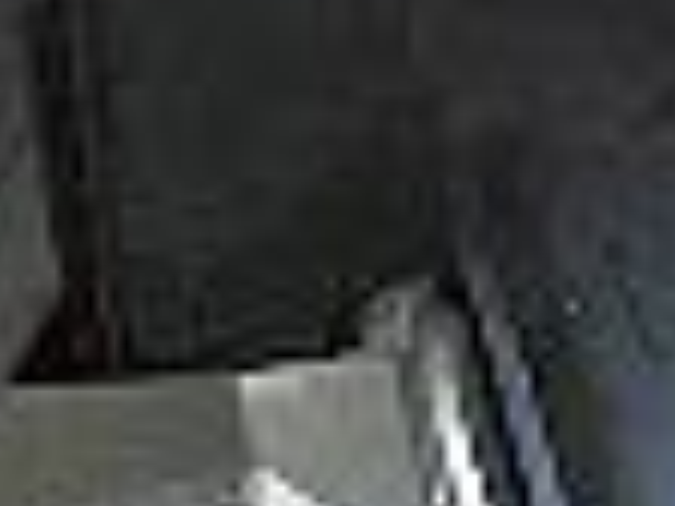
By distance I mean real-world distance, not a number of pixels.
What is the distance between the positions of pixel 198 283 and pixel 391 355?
0.603 ft

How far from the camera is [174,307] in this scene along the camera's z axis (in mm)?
489

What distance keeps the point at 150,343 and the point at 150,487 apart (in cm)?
28.5

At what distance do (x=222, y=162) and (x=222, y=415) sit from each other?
0.898 ft

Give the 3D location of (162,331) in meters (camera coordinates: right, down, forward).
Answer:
(-0.081, 0.037, 0.487)

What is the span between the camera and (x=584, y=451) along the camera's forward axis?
387 millimetres

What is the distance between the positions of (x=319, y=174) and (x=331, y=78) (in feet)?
0.152

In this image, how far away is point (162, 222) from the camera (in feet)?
1.659

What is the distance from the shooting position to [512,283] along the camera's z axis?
0.410 m

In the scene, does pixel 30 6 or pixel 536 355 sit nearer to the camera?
pixel 536 355

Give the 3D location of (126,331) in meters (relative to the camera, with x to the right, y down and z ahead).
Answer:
(-0.099, 0.037, 0.494)

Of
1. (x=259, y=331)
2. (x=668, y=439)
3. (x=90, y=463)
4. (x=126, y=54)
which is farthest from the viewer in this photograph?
(x=126, y=54)

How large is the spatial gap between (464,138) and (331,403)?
0.583ft

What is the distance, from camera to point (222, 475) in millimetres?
235

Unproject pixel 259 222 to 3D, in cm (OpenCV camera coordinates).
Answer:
(-3.6, -1.3, 48.5)

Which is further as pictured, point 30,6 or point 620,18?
point 30,6

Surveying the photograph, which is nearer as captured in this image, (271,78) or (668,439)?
(668,439)

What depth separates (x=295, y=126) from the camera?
0.492 m

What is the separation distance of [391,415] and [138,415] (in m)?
0.111

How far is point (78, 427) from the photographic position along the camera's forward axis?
191mm

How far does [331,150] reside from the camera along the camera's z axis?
482 mm

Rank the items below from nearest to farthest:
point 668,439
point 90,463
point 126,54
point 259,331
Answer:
point 90,463 → point 668,439 → point 259,331 → point 126,54

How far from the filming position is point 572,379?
15.51 inches
